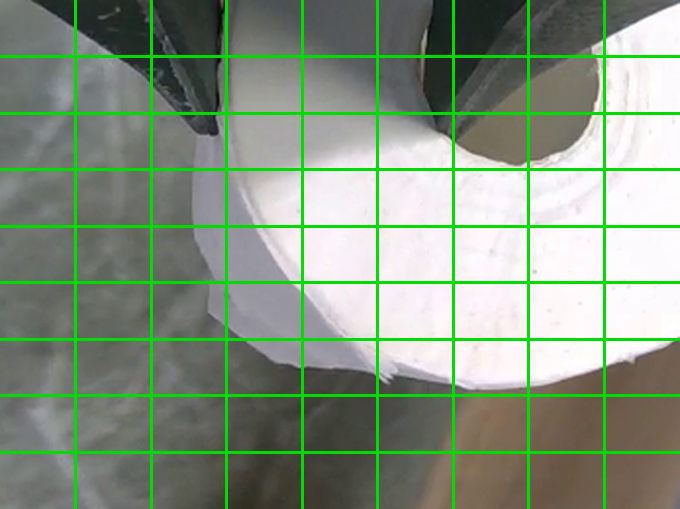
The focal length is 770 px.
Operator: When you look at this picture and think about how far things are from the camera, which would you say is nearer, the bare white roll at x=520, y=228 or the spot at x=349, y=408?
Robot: The bare white roll at x=520, y=228 is nearer the lens.
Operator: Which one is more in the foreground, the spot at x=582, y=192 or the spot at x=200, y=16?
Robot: The spot at x=200, y=16 is closer.
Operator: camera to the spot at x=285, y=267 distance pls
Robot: Approximately 130 millimetres.
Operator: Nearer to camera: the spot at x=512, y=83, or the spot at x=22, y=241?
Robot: The spot at x=512, y=83 is the nearer one.
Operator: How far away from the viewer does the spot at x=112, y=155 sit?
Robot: Its depth is about 439 millimetres.
